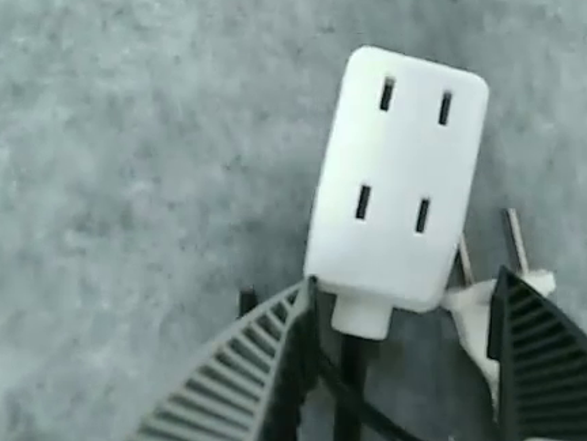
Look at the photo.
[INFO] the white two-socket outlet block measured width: 3.0 centimeters
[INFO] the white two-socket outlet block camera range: 12.3 centimeters
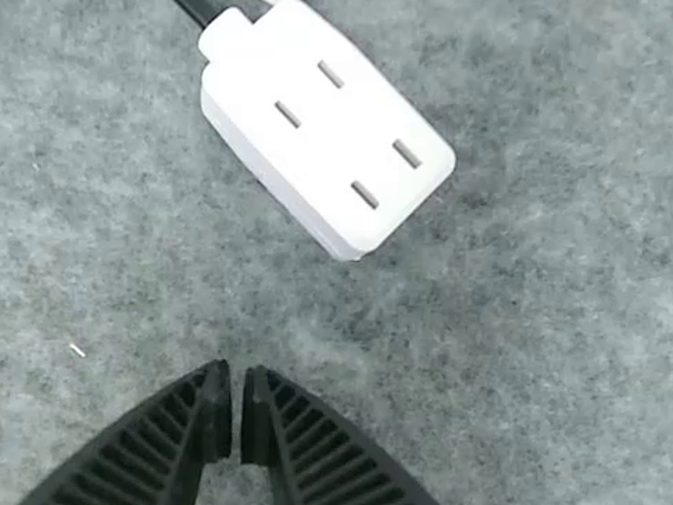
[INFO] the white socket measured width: 3.4 centimeters
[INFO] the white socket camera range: 12.6 centimeters
